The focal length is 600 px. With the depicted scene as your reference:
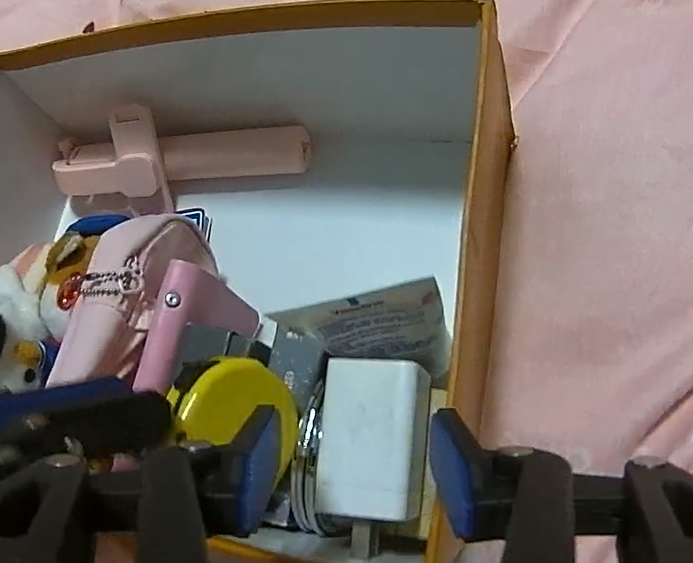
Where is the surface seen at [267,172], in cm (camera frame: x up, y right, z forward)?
(6.2, -4.5, 34.2)

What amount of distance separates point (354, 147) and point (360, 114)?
26 mm

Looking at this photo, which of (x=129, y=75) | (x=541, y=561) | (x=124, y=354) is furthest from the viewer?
(x=129, y=75)

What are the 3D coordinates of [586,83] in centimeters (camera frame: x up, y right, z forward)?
(10.5, 12.7, 29.4)

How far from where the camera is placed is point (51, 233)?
37.5 cm

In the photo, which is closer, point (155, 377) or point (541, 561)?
point (541, 561)

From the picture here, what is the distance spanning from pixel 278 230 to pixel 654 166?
0.647ft

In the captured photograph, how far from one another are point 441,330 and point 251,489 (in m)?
0.127

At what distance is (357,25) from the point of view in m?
0.251

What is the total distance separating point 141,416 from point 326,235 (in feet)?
0.554

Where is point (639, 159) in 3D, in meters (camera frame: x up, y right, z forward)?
(0.058, 0.139, 0.264)

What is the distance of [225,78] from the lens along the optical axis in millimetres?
304

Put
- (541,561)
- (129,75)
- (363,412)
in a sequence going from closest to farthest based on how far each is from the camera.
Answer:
(541,561) < (363,412) < (129,75)

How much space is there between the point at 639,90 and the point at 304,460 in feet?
0.791

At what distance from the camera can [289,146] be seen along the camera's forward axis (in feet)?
1.094

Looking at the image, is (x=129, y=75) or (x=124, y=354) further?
(x=129, y=75)

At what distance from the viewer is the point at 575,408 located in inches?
9.43

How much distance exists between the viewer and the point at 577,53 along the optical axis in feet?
1.000

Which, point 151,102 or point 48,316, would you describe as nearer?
point 48,316

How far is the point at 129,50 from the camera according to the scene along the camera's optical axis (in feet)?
0.955

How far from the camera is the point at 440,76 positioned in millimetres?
273

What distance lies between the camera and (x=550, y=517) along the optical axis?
72 mm

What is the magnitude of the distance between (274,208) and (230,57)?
0.290ft
